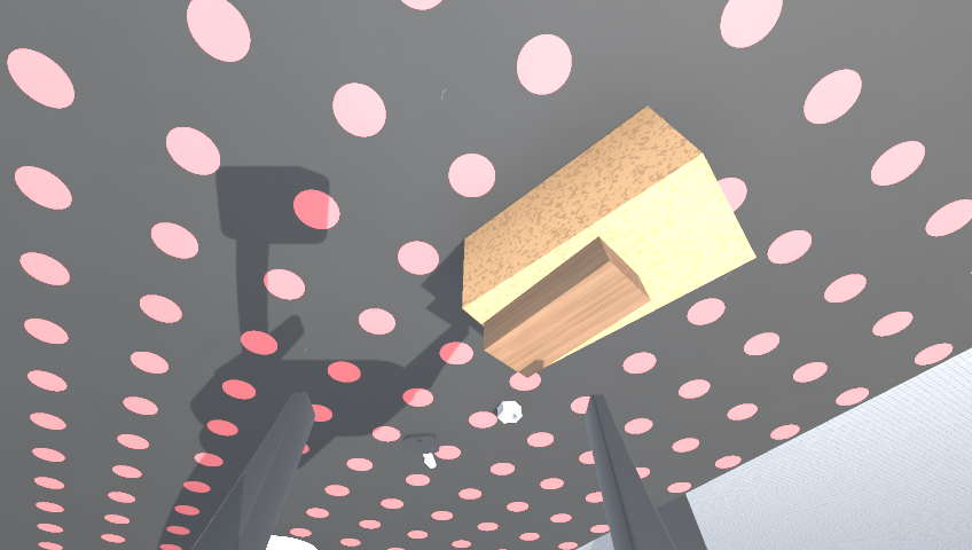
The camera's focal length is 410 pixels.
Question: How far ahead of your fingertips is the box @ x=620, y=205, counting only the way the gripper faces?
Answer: Around 4.6 centimeters to go.

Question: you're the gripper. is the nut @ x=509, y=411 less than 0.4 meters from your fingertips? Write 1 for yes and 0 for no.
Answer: 1

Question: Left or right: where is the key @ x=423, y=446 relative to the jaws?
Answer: Pretty sure it's left.

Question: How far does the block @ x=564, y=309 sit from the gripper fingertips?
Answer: 5.4 centimeters in a straight line.

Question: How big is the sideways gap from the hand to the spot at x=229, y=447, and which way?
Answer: Just about 20.3 centimeters left.

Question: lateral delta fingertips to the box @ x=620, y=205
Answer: Close to 6.1 centimeters right.

